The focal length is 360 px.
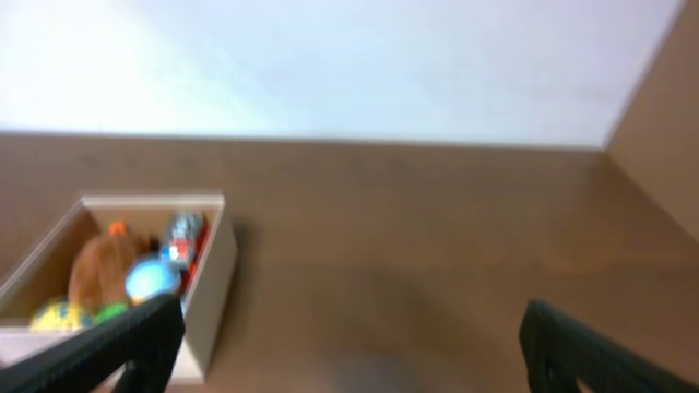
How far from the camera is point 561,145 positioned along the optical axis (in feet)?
2.517

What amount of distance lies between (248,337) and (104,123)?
2.053ft

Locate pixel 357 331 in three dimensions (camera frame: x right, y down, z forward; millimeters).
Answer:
(14, 163, 422)

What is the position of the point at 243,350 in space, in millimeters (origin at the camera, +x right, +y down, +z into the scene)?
(-117, 177, 401)

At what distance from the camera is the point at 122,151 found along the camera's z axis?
717 millimetres

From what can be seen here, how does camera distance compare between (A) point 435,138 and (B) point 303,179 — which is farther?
(A) point 435,138

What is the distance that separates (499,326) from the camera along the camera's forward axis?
1.407 feet

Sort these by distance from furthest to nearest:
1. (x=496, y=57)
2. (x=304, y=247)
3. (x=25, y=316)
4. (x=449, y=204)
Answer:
(x=496, y=57)
(x=449, y=204)
(x=304, y=247)
(x=25, y=316)

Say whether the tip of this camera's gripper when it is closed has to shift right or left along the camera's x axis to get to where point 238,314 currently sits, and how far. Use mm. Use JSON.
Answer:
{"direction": "left", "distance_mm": 133}

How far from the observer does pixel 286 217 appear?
575mm

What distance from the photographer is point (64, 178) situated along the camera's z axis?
2.117 feet

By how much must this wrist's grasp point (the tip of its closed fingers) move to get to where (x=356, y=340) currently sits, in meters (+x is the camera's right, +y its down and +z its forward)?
(0.012, 0.135, 0.319)

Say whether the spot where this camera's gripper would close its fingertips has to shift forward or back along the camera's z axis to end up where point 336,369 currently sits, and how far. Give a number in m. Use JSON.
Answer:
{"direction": "forward", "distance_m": 0.291}

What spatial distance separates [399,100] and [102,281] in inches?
22.52

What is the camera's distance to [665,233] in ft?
1.840

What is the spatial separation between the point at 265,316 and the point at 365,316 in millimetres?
123

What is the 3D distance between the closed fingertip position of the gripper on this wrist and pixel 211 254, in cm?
33.7

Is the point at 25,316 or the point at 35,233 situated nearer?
the point at 25,316

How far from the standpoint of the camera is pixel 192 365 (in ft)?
1.163

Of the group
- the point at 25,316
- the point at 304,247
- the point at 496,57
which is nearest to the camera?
the point at 25,316

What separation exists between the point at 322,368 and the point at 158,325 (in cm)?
34.2

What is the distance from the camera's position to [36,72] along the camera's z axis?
692mm

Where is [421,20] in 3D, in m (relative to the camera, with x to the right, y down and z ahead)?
(0.131, -0.306, 0.618)

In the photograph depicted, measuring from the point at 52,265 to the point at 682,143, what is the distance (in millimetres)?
921

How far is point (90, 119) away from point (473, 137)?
824mm

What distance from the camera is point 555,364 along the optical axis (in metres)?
0.080
